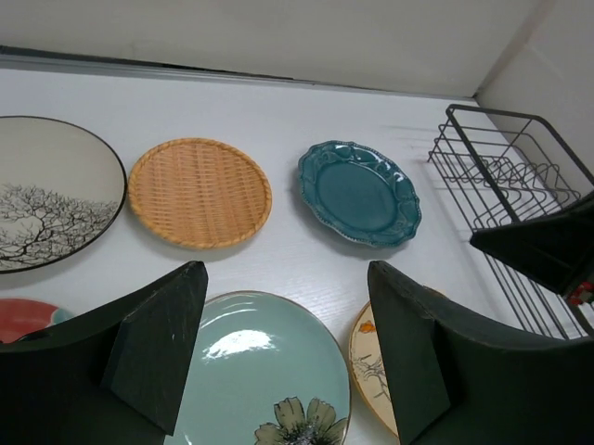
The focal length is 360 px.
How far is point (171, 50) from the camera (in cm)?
59.0
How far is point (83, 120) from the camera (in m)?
0.485
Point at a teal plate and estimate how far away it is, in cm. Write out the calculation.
Location: (357, 192)
Opposite edges: (302, 156), (416, 229)
Apparent size = √((416 − 302)² + (229 − 156)²) = 135 px
Physical size ≈ 20.3 cm
Distance = focal length × physical size ÷ apparent size = 360 × 20.3 ÷ 135 = 54.1 cm
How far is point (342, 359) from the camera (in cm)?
39.6
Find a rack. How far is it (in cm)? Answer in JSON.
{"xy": [502, 175], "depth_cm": 73.6}
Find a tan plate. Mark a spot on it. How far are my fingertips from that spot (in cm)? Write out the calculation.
Where the fingertips would meet: pixel (285, 267), depth ≈ 14.9 cm
Tan plate: pixel (199, 192), depth ≈ 47.0 cm
Ahead = object depth − fingertip depth = 47.0 − 14.9 = 32.1 cm
Right of the fingertips ≈ -12.4 cm
Down from the fingertips ≈ -6.2 cm
Distance = √(ahead² + right² + down²) = √(32.1² + (-12.4)² + (-6.2)²) = 35.0 cm
